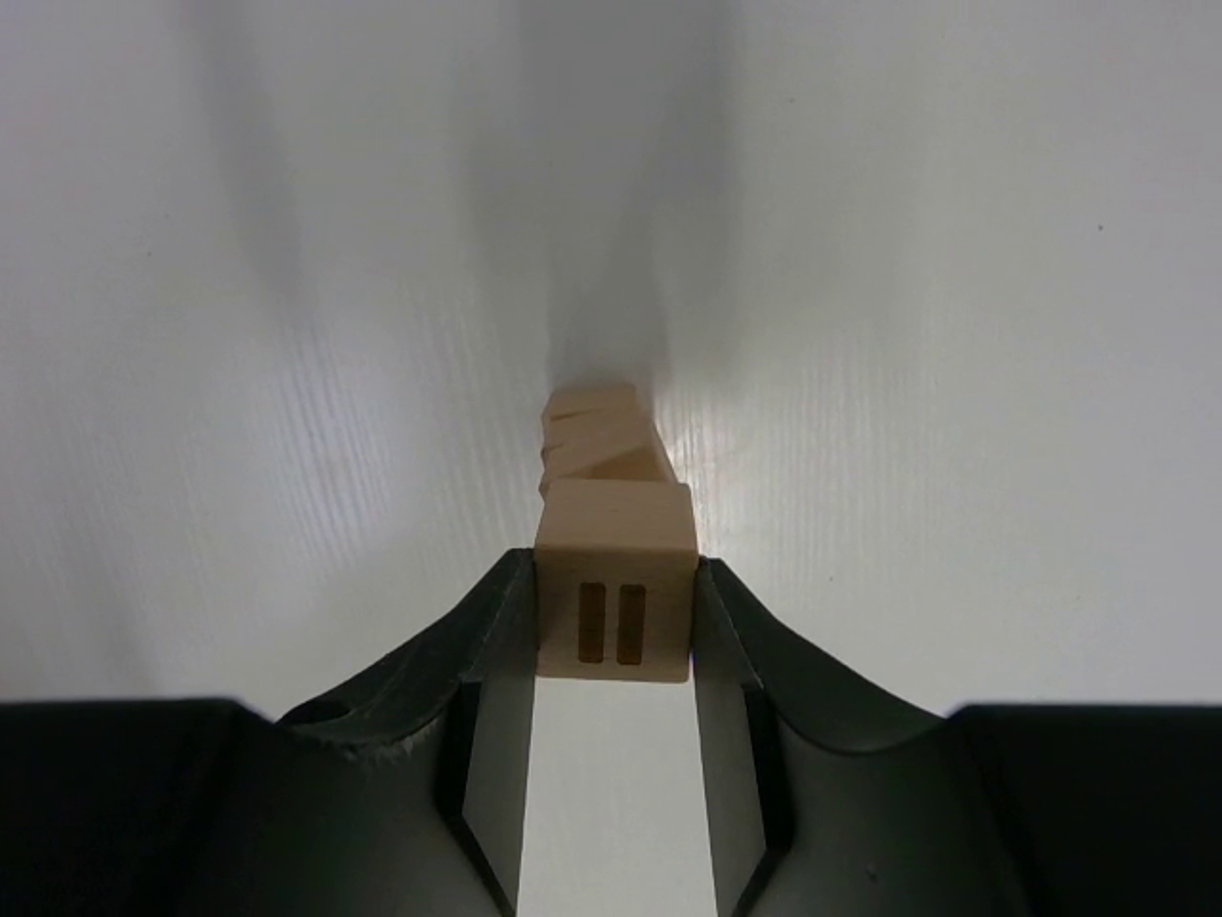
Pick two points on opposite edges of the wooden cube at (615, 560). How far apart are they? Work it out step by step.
Actual span ≈ 3.9 cm
Opposite edges: (611, 679), (619, 482)
Span in the image = √((619 − 611)² + (679 − 482)²) = 197 px
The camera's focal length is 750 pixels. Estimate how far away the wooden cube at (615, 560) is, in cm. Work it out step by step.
Distance = focal length × actual span ÷ span in the image = 750 × 3.9 ÷ 197 = 14.8 cm
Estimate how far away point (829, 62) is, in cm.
22.7
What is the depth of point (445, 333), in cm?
25.6
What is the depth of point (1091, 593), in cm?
28.5
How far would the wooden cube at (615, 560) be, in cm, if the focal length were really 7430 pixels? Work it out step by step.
Distance = focal length × actual span ÷ span in the image = 7430 × 3.9 ÷ 197 = 147.1 cm
